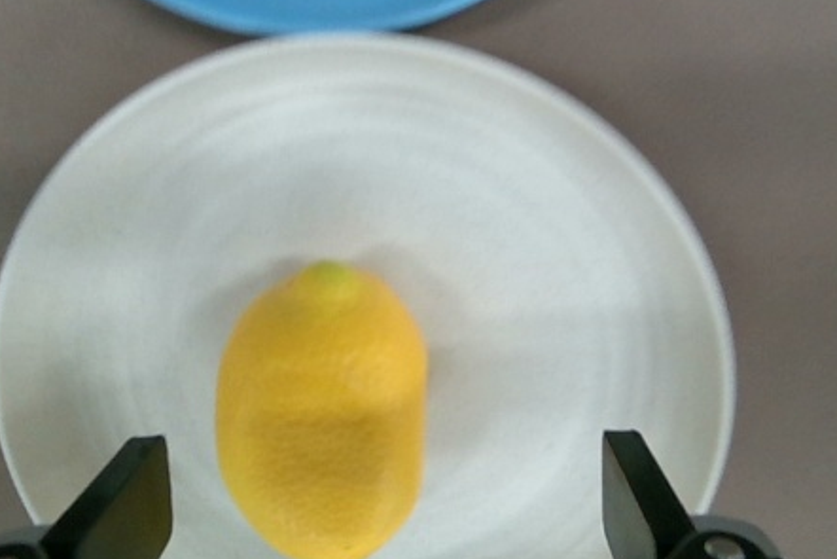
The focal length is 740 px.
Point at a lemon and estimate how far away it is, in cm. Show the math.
Position in the image: (324, 410)
Edge pixels: (217, 410), (425, 418)
Size in pixels = sqrt((425 - 217)**2 + (418 - 410)**2) = 208 px
True size ~ 5.7 cm
Depth = focal length * true size / size in pixels = 740 * 5.7 / 208 = 20.3 cm
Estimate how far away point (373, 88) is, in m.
0.215
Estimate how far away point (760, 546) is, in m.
0.105
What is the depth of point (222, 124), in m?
0.217
